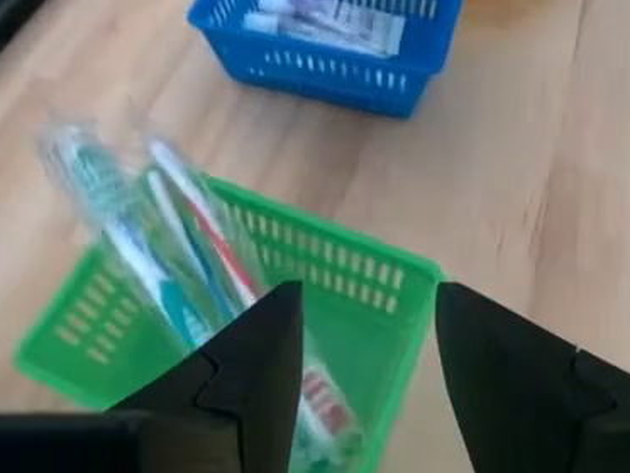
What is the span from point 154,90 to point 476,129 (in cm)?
21.3

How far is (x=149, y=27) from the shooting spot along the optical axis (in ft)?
1.298

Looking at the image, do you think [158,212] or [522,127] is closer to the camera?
[158,212]

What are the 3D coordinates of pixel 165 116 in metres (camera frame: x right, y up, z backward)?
(-0.097, 0.078, -0.356)

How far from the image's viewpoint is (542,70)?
36.2 centimetres

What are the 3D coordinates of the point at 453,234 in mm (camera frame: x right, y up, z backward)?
(78, 1, -308)

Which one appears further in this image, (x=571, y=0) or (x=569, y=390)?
(x=571, y=0)

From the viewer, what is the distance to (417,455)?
10.04 inches

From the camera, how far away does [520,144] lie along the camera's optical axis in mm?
334

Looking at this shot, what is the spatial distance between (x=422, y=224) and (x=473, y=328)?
0.230 meters

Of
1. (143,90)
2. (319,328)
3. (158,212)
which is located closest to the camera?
(158,212)

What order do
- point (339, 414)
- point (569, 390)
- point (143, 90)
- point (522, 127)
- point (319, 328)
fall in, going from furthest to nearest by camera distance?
point (143, 90) → point (522, 127) → point (319, 328) → point (339, 414) → point (569, 390)

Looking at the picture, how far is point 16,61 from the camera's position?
0.384 m

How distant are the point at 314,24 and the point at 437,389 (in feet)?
0.785

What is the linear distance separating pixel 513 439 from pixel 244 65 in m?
0.305

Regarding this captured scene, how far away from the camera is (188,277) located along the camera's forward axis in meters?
0.238

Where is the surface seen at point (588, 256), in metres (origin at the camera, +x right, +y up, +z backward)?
(0.150, -0.011, -0.298)

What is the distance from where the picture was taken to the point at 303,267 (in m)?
0.283

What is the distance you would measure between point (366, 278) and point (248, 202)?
0.067m

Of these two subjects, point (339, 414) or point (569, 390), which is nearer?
point (569, 390)

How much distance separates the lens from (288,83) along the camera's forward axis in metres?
0.346

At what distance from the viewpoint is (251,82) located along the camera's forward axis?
1.170 ft

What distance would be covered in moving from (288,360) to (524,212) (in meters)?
0.259
